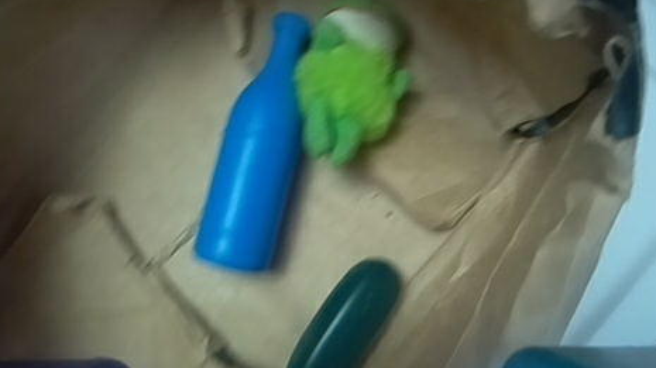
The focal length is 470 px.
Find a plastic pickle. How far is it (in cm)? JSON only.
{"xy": [342, 334], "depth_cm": 18.9}
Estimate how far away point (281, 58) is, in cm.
19.6
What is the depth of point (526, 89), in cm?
17.8
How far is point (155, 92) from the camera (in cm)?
22.2
